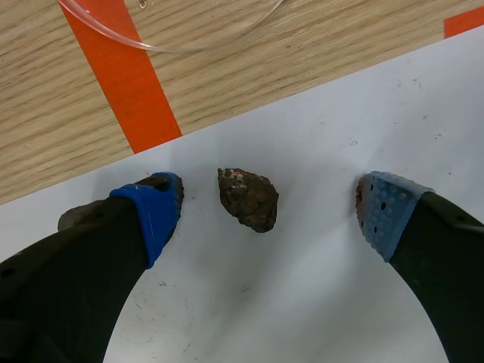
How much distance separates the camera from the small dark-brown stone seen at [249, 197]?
Roughly 3.9 inches.

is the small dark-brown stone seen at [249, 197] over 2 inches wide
No.

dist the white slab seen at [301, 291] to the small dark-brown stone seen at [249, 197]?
Roughly 2.5 inches.

